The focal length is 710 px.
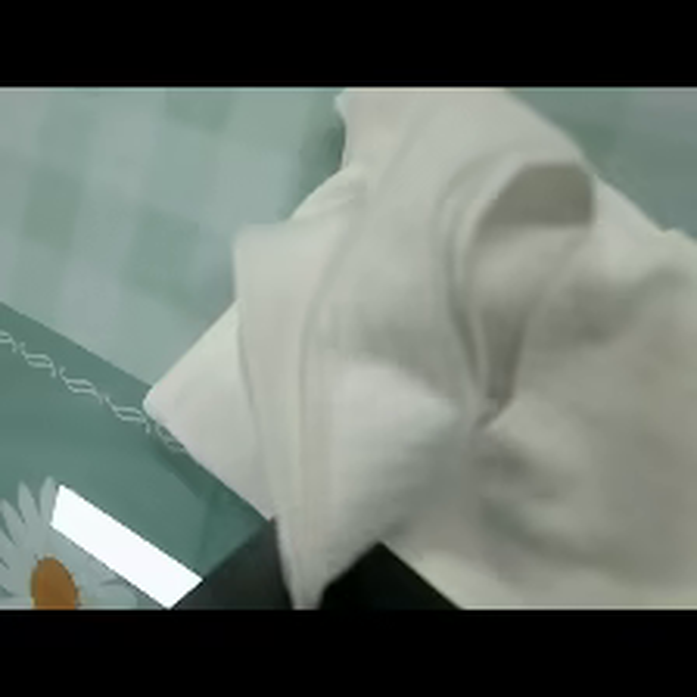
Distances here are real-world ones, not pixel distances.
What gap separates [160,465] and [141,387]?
0.128 ft

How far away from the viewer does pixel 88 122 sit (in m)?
0.355

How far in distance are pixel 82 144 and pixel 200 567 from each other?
21.8 cm

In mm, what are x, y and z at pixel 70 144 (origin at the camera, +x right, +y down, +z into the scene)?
(-118, -124, 364)

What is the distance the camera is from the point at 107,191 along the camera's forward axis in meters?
0.351

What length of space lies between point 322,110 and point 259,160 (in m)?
0.034

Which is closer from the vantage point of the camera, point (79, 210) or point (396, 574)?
point (396, 574)

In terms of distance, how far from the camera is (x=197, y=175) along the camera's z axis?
12.60 inches

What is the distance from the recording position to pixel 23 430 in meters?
0.401

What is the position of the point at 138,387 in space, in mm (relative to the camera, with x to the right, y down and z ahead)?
(-81, 0, 350)

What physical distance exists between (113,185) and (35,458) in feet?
0.517

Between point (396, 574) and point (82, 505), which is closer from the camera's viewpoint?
point (396, 574)

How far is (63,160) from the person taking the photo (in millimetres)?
367

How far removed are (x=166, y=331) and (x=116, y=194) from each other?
0.073 meters

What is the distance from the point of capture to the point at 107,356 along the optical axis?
361mm

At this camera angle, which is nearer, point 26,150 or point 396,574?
point 396,574

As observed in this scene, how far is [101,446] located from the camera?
0.369m

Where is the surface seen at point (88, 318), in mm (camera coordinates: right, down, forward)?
(-110, -35, 366)

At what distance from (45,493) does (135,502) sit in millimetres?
71

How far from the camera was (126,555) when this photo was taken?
0.365m

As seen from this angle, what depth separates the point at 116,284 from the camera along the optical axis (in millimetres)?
353
